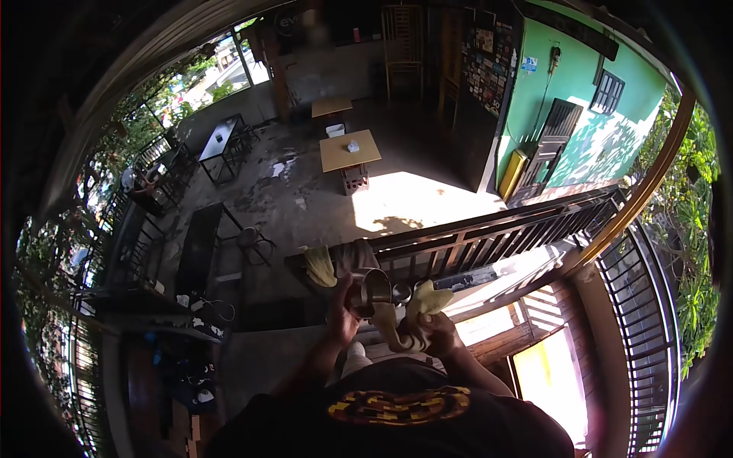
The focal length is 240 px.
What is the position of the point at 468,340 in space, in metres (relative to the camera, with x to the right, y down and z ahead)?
(0.639, 0.678, 1.290)

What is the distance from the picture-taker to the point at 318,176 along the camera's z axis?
2997 millimetres

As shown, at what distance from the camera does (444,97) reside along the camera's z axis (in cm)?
266.0

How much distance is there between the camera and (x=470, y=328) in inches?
52.59

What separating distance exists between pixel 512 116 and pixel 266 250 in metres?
2.821

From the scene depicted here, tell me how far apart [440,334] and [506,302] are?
1.460m

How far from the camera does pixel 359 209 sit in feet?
8.623

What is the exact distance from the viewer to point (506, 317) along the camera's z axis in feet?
4.454

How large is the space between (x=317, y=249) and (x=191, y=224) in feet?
6.835

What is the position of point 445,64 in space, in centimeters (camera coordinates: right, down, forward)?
(92.6, -201.6, 214.8)

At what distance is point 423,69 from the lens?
2.768m

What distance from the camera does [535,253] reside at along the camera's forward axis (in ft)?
4.074

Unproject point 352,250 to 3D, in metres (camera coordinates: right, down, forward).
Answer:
(-0.053, 0.058, 0.810)

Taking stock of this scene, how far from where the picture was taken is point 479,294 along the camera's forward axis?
61.66 inches

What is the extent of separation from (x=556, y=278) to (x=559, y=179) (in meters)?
2.025

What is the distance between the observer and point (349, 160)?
7.261ft
